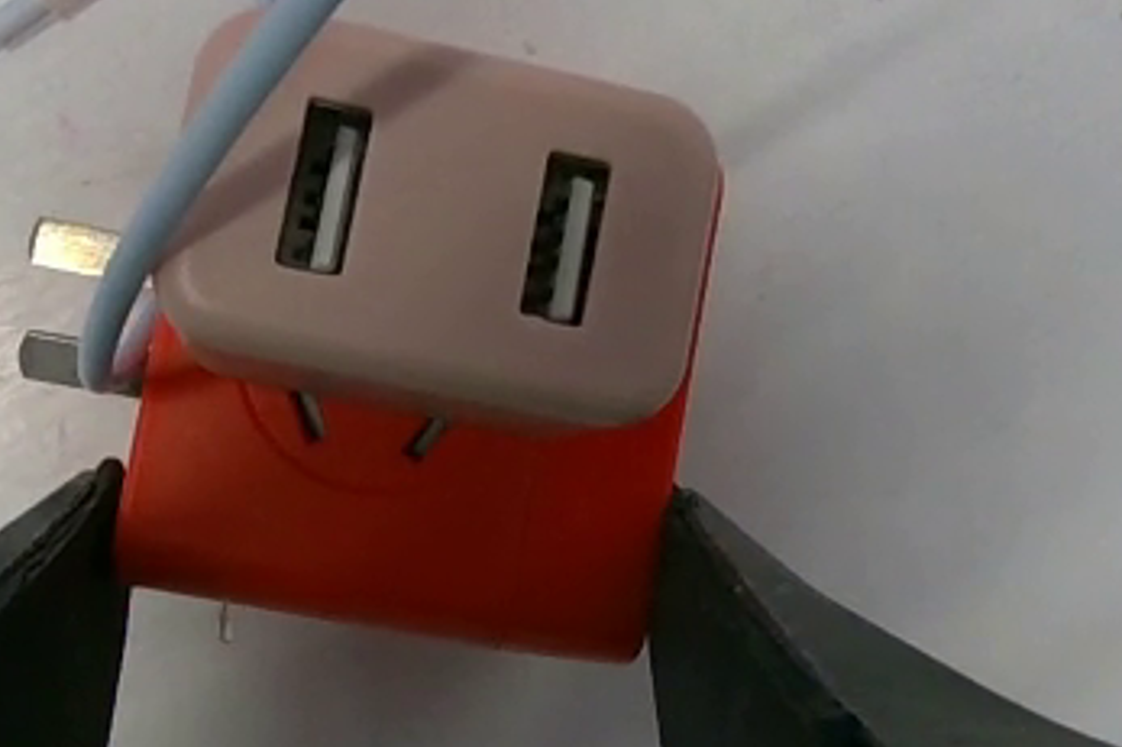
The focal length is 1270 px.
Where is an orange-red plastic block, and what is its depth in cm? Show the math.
Pixel: (389, 531)
Edge pixels: (133, 449), (658, 524)
Apparent size = √((658 - 133)² + (524 - 449)²) = 530 px
Physical size ≈ 5.6 cm
Depth = focal length × physical size / apparent size = 1270 × 5.6 / 530 = 13.4 cm
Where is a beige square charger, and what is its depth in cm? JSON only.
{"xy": [447, 224], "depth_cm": 10.5}
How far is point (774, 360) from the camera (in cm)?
20.4
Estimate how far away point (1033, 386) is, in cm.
21.0
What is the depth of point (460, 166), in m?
0.106
